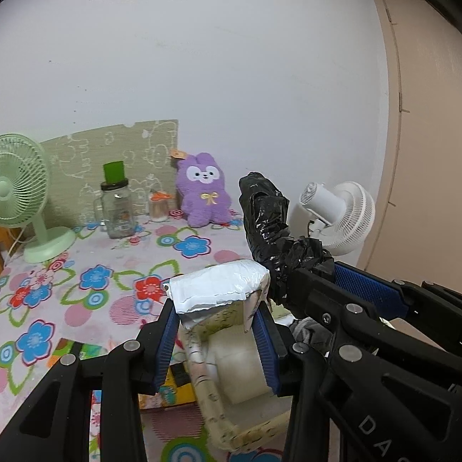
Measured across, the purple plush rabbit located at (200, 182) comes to 11.7 centimeters.
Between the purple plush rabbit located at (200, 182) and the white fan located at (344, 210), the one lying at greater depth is the white fan.
